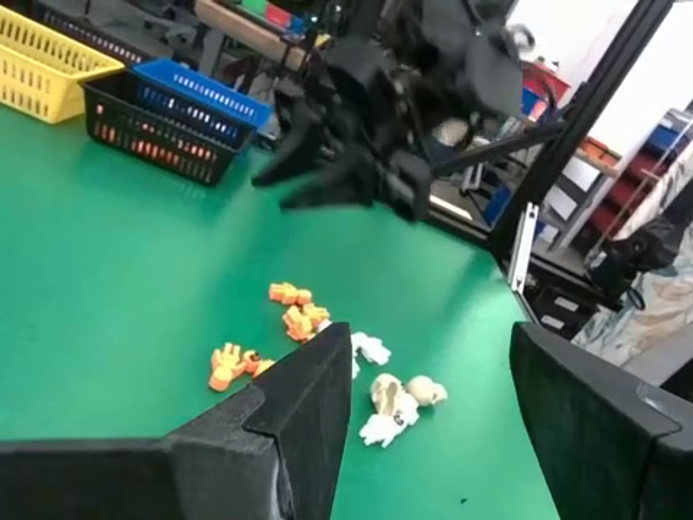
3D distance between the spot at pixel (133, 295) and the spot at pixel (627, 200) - 466 cm
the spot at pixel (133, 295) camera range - 34 cm
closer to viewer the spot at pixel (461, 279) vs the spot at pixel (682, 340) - The spot at pixel (461, 279)
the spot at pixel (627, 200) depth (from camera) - 406 cm
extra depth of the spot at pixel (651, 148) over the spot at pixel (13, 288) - 375 cm
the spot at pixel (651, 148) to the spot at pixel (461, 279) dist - 445 cm
